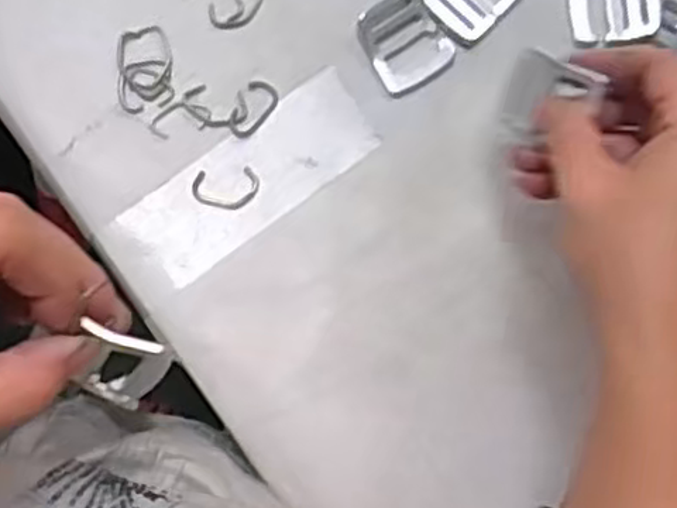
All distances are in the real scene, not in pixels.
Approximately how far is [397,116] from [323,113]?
36 mm

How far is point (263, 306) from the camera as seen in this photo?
444 mm

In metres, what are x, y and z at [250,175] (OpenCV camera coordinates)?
(-0.045, -0.036, 0.454)

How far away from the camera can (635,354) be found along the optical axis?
1.182 feet

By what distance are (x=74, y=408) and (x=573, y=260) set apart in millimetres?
259

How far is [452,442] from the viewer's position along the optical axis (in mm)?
456

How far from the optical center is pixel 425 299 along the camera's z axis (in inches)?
18.12

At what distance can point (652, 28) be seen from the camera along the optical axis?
1.596ft

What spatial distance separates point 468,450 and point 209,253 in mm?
162

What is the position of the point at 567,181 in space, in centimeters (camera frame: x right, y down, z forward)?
(8.8, -2.6, 38.0)

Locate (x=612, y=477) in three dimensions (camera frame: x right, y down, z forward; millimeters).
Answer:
(107, 90, 367)

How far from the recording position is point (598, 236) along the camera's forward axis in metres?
0.370

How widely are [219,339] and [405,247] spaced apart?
0.102 metres

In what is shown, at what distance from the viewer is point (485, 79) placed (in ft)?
1.575

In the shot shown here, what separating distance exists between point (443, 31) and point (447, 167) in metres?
0.065

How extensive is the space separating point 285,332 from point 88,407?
0.395 feet

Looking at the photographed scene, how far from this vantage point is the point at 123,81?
45.0cm

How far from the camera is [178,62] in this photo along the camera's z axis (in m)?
0.455
